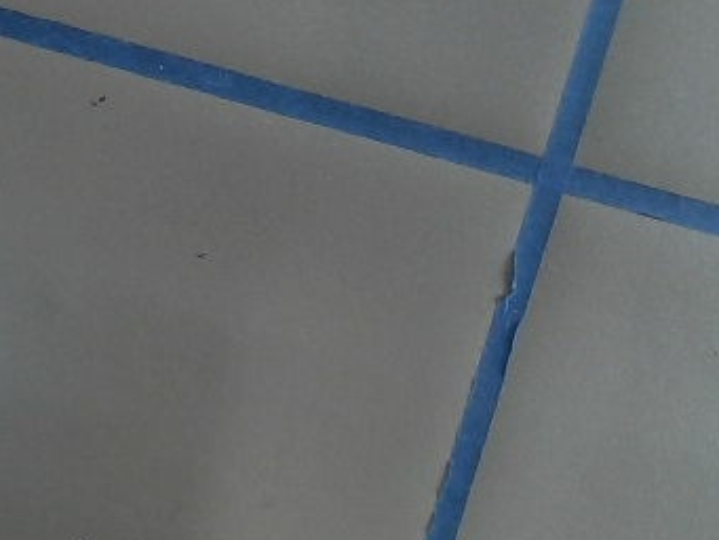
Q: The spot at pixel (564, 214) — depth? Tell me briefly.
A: It's 34.9 cm away.
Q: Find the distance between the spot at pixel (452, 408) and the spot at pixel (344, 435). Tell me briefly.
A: Just about 3.9 cm.
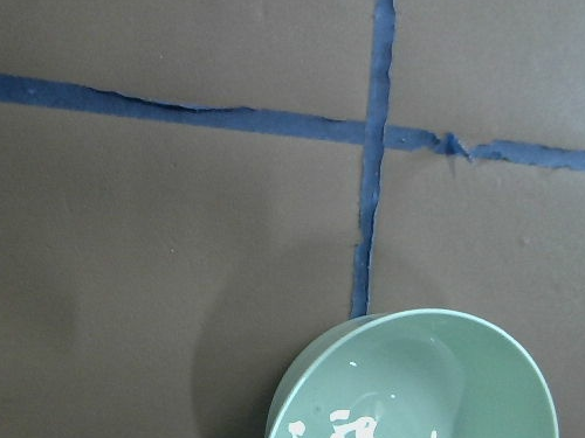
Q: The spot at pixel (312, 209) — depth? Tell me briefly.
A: It's 23.1 cm away.
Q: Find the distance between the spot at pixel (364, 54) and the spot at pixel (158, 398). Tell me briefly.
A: Just about 16.6 cm.
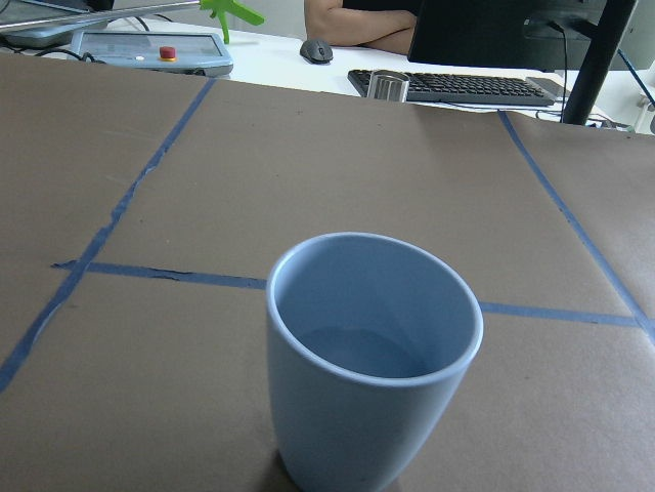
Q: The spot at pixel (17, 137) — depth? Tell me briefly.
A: It's 45.0 cm away.
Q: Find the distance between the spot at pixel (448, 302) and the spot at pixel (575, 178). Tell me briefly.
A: Just about 41.8 cm.
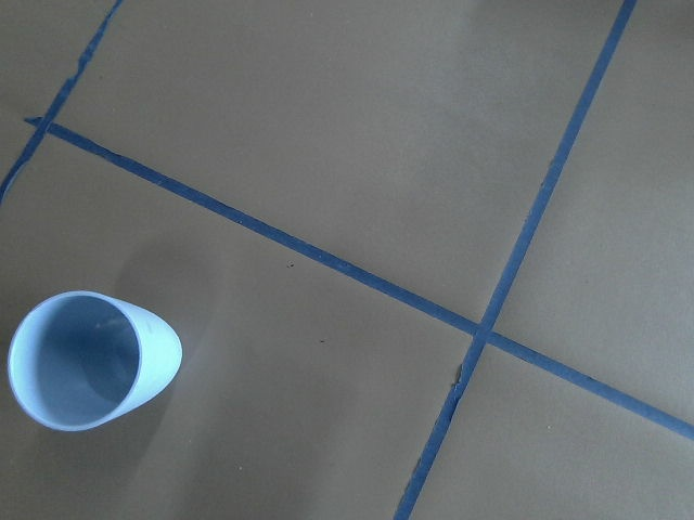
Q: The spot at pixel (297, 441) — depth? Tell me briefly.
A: It's 37.8 cm away.
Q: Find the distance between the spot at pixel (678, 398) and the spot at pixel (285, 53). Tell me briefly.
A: Just about 41.9 cm.
